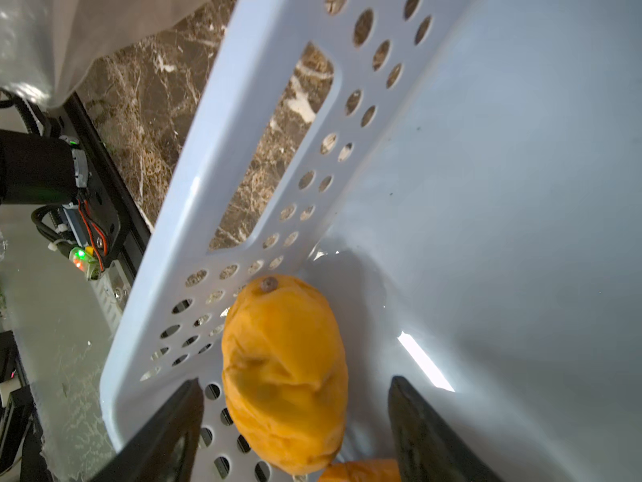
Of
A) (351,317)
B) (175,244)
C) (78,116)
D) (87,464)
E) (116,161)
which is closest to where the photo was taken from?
(175,244)

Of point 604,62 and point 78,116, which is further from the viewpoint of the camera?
point 78,116

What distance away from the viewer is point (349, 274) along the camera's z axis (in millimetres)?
139

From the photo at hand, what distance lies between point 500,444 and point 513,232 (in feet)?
0.26

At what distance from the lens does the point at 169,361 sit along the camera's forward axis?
0.397ft

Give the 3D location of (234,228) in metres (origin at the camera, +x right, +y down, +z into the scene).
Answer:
(-0.059, -0.008, 0.177)

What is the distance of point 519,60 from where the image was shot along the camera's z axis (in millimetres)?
102

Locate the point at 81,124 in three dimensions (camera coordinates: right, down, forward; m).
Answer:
(-0.257, -0.116, 0.262)

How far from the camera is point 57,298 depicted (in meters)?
0.34

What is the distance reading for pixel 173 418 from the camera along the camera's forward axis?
71mm

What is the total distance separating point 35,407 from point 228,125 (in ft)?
2.26

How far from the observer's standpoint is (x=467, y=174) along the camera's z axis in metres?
0.11

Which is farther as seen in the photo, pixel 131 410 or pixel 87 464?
pixel 87 464

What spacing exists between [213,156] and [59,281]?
0.42 meters

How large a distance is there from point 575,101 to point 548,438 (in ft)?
0.37

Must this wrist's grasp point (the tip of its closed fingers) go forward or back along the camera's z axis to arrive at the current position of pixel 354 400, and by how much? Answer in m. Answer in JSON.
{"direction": "forward", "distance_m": 0.050}

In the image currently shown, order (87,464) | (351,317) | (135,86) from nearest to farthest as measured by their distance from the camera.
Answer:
(351,317) < (135,86) < (87,464)

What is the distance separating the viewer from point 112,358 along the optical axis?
10.1 centimetres

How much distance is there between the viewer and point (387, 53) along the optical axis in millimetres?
92

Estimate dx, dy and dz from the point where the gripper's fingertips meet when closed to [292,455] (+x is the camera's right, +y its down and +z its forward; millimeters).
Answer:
(-2, 25, 6)

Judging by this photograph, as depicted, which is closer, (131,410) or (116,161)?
(131,410)

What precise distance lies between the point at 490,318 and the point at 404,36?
102mm

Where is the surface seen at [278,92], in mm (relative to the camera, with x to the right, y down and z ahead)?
(-11, -35, 68)

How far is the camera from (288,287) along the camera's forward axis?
0.369 ft

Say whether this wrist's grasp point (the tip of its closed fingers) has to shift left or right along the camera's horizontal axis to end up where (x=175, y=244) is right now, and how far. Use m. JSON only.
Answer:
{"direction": "left", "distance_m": 0.035}

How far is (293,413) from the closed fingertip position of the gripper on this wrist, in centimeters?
0.8

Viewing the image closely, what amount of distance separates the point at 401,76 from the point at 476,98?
3.0 centimetres
